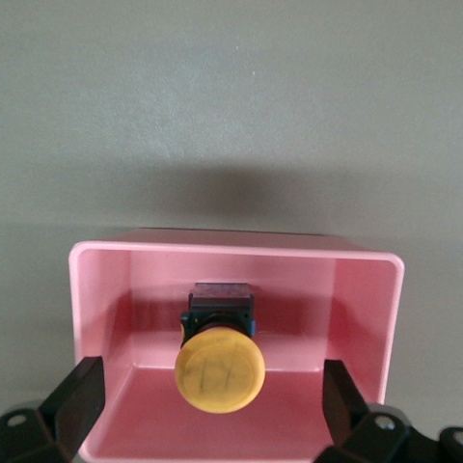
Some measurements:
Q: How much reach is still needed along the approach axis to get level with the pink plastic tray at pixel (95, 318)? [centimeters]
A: 1.2 cm
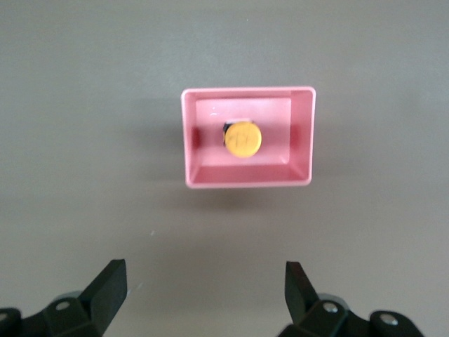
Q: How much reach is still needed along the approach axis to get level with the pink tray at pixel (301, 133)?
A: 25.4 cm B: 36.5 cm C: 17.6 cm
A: C
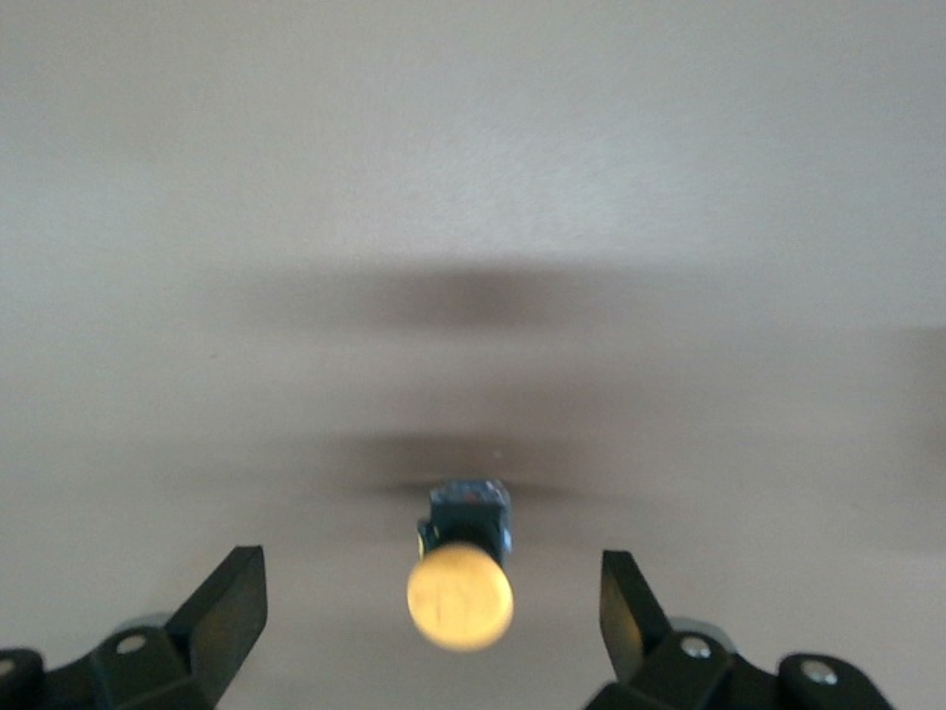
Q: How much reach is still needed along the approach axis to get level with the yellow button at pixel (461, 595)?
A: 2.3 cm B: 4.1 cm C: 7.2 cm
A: B
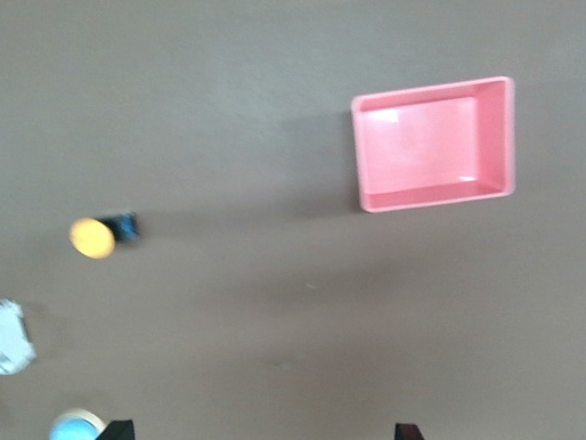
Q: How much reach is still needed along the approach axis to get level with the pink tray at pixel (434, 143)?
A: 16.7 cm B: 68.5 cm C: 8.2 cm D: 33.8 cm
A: D
